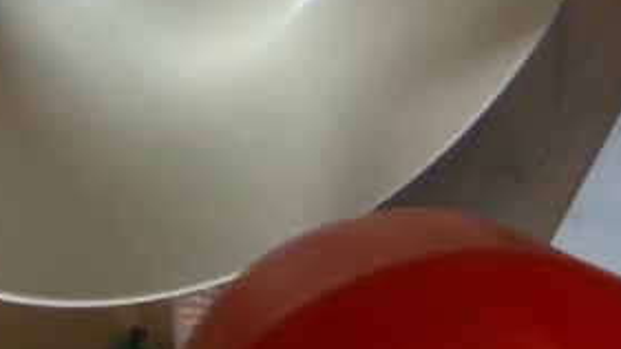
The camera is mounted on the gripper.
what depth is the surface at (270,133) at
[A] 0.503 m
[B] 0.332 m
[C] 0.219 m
[C] 0.219 m
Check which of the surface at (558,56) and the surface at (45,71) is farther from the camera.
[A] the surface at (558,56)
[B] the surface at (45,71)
[A] the surface at (558,56)
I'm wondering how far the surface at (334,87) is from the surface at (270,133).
0.024 m.
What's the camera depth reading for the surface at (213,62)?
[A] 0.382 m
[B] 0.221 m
[B] 0.221 m
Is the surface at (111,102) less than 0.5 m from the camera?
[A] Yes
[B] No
[A] Yes
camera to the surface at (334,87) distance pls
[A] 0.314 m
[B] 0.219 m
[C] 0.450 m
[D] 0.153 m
[B] 0.219 m
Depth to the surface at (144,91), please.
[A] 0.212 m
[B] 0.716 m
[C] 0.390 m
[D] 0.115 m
[A] 0.212 m
